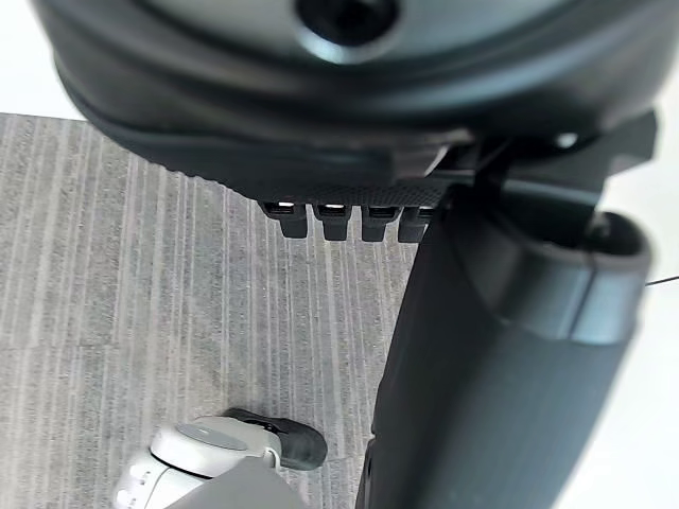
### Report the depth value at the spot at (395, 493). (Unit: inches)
2.5 inches

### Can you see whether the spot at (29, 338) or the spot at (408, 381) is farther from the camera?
the spot at (29, 338)

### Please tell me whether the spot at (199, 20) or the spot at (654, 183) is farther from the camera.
the spot at (654, 183)

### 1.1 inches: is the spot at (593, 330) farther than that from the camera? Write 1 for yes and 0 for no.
1

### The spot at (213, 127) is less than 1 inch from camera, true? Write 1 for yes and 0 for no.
0

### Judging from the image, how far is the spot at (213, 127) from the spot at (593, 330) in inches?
2.6 inches

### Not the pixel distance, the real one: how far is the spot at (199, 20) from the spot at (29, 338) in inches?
26.6 inches

